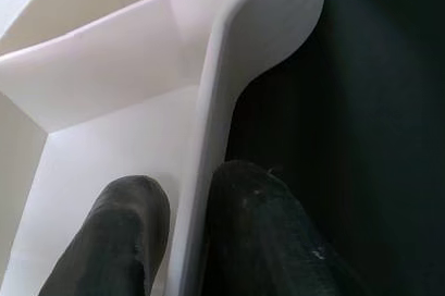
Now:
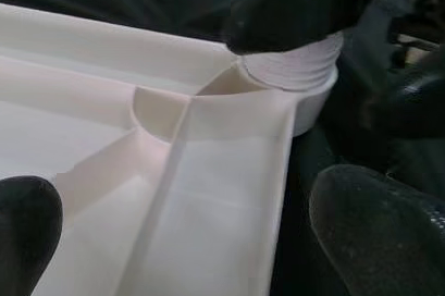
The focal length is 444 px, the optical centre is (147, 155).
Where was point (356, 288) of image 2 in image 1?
on the gripper
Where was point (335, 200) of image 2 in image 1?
on the gripper
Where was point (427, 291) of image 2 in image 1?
on the gripper
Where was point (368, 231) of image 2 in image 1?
on the gripper
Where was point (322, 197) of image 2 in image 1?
on the gripper
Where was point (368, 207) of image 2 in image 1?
on the gripper
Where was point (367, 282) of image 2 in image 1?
on the gripper
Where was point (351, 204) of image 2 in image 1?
on the gripper
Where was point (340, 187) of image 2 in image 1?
on the gripper
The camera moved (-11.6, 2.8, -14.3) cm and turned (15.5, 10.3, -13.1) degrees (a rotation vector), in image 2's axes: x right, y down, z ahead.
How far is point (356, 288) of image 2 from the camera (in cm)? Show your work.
Match in image 1: it moves with the camera, so can't triangulate
Depth by eye ≈ 8.7 cm
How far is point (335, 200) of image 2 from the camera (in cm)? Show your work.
Match in image 1: it moves with the camera, so can't triangulate
Depth by eye ≈ 9.3 cm
